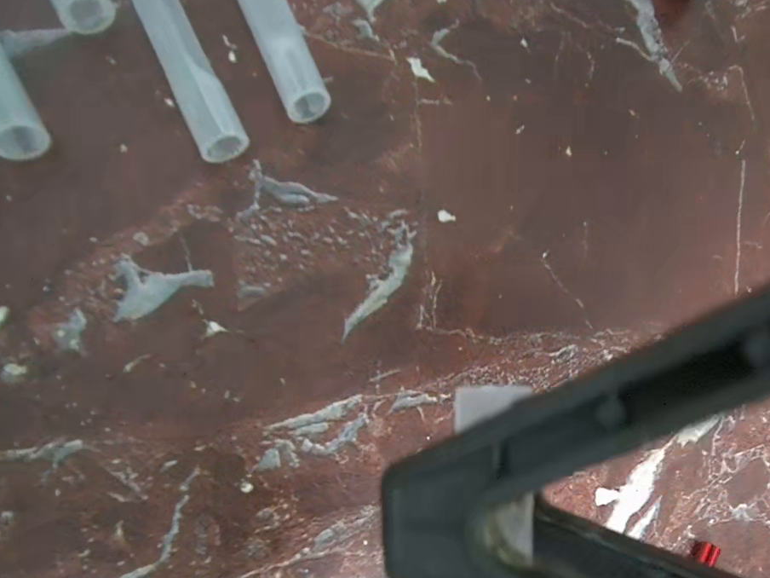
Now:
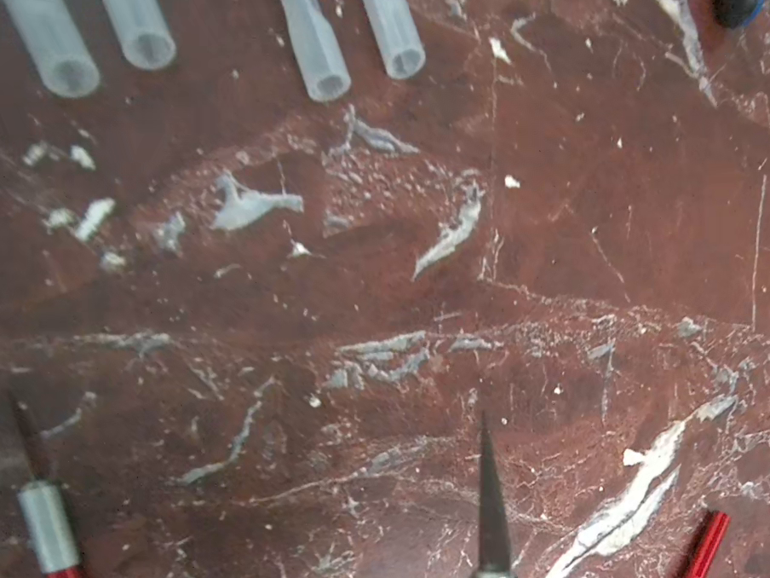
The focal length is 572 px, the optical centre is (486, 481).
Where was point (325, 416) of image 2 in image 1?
[259, 500]
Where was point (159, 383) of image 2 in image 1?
[77, 491]
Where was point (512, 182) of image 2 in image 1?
[446, 216]
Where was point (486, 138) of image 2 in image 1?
[413, 172]
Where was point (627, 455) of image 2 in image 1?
[599, 494]
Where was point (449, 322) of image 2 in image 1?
[387, 381]
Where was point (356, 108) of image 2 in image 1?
[262, 163]
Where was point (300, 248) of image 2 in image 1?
[214, 326]
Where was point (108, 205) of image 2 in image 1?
[1, 312]
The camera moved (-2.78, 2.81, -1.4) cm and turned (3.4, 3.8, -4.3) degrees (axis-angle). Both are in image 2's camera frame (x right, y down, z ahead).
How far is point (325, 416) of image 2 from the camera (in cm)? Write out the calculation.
Same point in image 1: (259, 500)
Lens distortion: small
Without the rotation = (259, 500) rotated by (-3.4, -3.8, 4.3) degrees = (211, 516)
Parallax in x = 211 - 325 = -114 px
Pixels from centre = 211 - 486 = -275 px
Depth = (focal length * move right - pixels from centre * move ahead) / parallax = (572 * (-2.78) - (-275) * (-1.4)) / (-114) = (-1590.16 - 385) / (-114) = -1975.16 / (-114) = 17.3 cm
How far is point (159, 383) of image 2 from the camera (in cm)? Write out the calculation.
Same point in image 1: (77, 491)
Lens distortion: small
Without the rotation = (77, 491) rotated by (-3.4, -3.8, 4.3) degrees = (15, 493)
Parallax in x = 15 - 159 = -144 px
Pixels from centre = 15 - 486 = -471 px
Depth = (focal length * move right - pixels from centre * move ahead) / parallax = (572 * (-2.78) - (-471) * (-1.4)) / (-144) = (-1590.16 - 659.4) / (-144) = -2249.56 / (-144) = 15.6 cm
